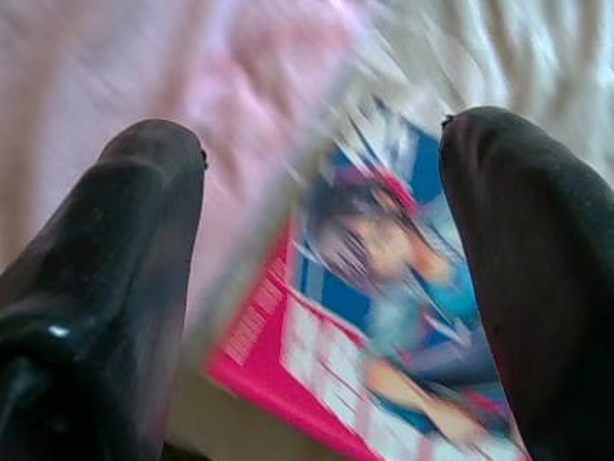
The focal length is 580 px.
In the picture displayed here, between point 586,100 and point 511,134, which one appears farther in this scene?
point 586,100

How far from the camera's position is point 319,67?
10.46 inches

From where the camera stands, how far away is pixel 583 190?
0.065 metres

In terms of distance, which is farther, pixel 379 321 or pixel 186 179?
pixel 379 321

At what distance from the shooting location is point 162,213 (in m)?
0.069

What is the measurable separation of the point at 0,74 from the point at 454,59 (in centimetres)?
21.0

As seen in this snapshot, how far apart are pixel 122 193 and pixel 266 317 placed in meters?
0.197

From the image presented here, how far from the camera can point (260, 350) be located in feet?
0.850

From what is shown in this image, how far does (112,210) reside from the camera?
0.064 m

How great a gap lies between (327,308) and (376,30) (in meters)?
0.135

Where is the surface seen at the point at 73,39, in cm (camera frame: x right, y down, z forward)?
(-9.8, -8.0, 24.0)

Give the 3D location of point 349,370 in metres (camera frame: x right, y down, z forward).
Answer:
(0.019, 0.063, 0.260)

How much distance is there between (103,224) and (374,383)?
216mm

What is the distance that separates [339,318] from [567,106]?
16.0 centimetres

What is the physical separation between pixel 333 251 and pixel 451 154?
6.58 inches

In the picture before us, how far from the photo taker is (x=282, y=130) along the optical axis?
0.261 m

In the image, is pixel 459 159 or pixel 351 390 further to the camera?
pixel 351 390

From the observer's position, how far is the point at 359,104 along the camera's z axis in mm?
269

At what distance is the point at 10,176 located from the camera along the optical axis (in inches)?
9.72

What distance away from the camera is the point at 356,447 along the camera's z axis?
0.261 m

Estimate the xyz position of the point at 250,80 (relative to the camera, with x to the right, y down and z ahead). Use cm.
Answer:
(-2.6, -6.9, 26.2)
